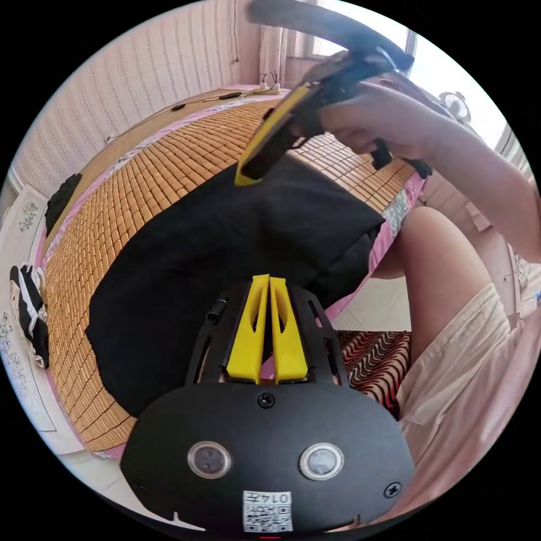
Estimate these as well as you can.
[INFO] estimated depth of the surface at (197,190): 12 inches
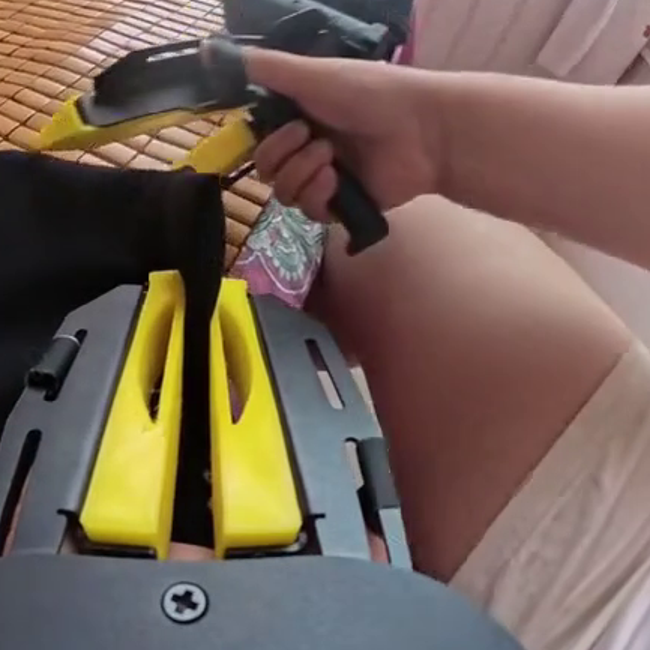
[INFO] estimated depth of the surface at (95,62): 17 inches
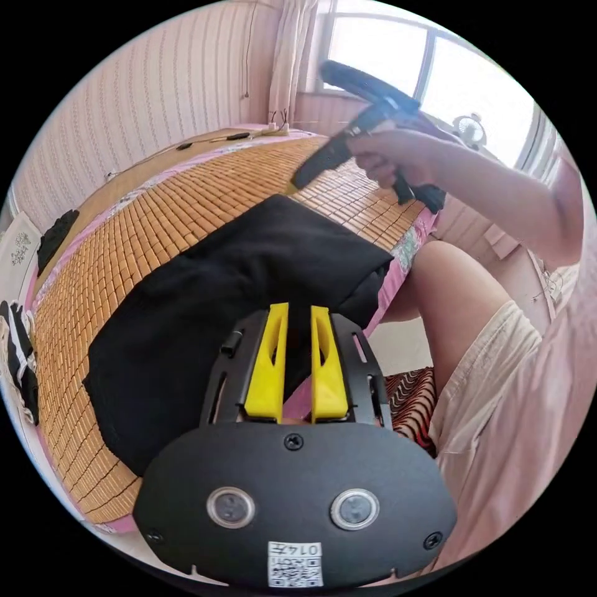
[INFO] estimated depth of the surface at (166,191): 19 inches
